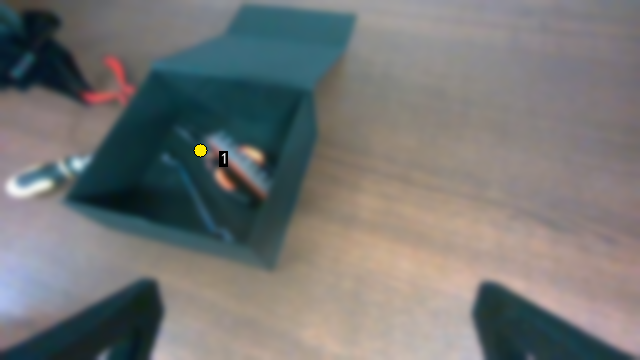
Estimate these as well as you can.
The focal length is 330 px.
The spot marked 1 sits 36.2 centimeters from the gripper's fingertips.
